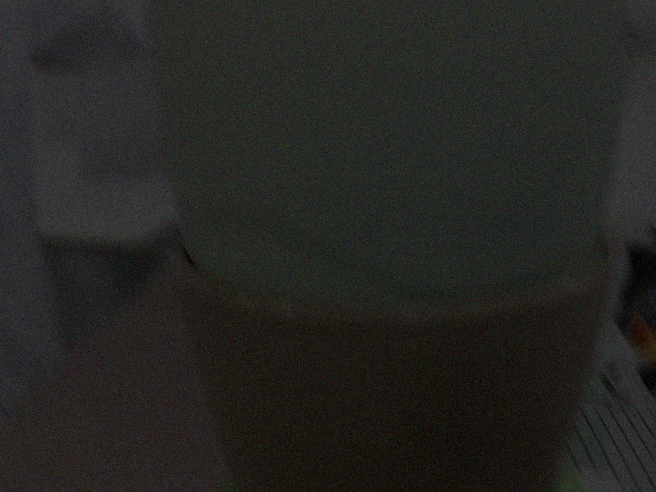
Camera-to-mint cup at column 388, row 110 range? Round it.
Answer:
2 in
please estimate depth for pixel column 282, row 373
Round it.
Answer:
3 in
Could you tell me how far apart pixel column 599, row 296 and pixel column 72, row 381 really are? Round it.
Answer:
24 in
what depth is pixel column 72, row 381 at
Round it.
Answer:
21 in
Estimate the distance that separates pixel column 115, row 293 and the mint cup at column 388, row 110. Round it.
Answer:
101 in
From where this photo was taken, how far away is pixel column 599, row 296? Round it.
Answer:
3 in
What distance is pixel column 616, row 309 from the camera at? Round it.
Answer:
31 in
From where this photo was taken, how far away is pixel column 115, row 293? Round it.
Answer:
94 in
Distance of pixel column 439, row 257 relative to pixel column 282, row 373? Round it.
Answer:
1 in
